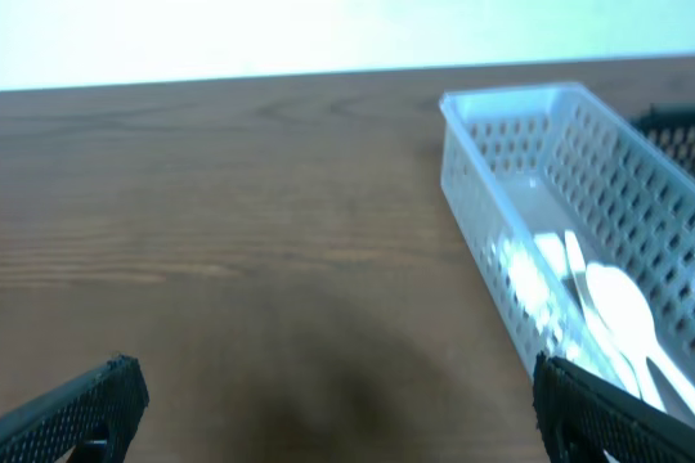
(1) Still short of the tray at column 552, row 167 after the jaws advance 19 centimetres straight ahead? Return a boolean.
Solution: true
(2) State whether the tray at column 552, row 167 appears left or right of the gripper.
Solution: right
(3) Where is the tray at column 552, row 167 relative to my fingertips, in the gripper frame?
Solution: right 20.9 centimetres, then down 4.8 centimetres, then forward 31.4 centimetres
